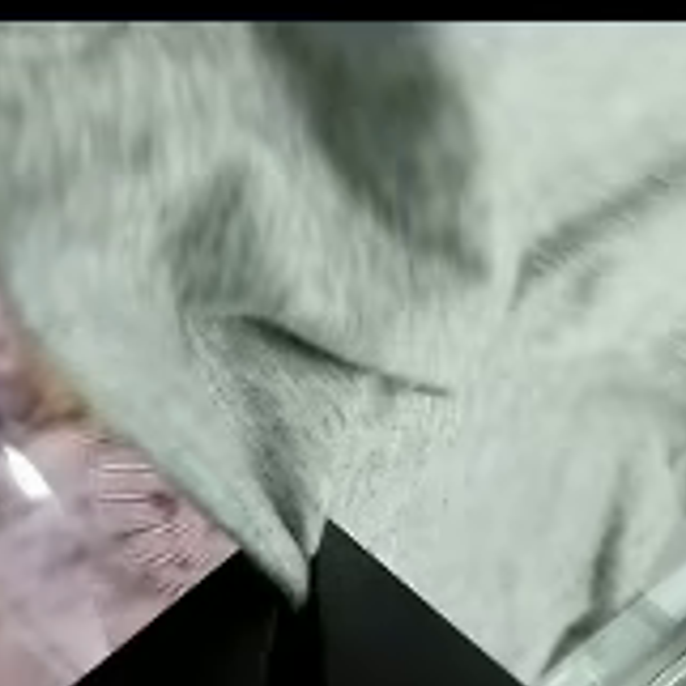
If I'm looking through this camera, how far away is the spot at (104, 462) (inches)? 6.7
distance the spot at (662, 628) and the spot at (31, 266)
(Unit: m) 0.378
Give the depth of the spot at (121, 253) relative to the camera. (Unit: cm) 14.5
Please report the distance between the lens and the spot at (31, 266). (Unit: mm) 138
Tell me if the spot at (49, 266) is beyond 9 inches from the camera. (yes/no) no
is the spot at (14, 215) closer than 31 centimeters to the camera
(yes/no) yes
